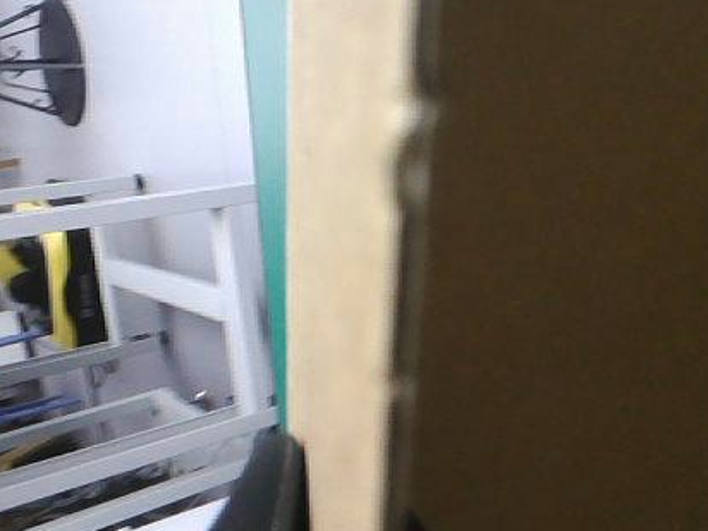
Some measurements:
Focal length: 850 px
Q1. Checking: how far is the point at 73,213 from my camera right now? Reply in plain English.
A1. The distance from the camera to the point at 73,213 is 4.9 feet.

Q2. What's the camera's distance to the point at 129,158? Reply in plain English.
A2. Looking through the camera, the point at 129,158 is about 7.6 feet away.

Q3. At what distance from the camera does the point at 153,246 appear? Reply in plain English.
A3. The z-distance from the camera to the point at 153,246 is 7.5 feet.

